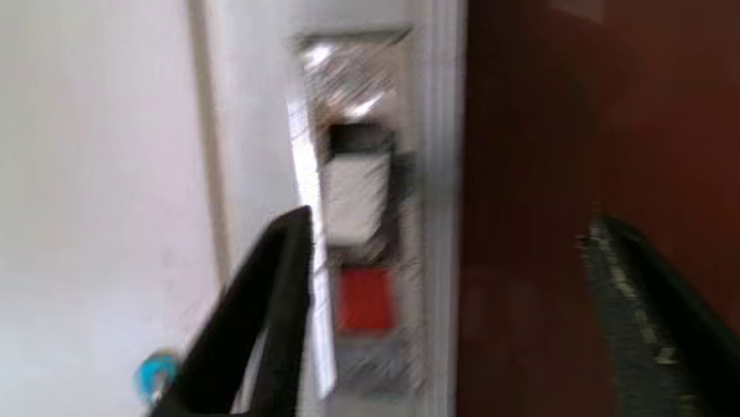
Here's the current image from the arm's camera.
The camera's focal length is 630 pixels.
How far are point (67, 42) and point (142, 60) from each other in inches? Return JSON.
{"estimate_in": 2.2}
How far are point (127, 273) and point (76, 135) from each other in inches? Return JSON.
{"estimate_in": 4.1}
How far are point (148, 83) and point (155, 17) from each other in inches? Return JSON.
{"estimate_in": 1.7}
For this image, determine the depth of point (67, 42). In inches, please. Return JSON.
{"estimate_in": 16.8}
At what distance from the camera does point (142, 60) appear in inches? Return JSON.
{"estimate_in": 16.4}
